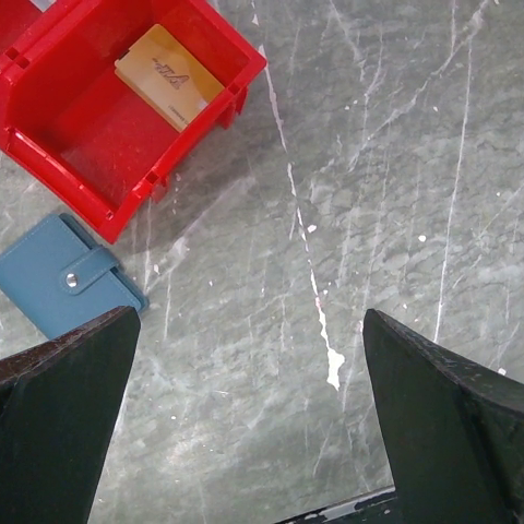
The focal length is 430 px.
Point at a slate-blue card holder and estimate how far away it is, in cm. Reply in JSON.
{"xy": [62, 278], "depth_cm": 33.7}
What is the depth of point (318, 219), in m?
0.400
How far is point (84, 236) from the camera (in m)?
0.356
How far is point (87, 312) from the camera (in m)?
0.344
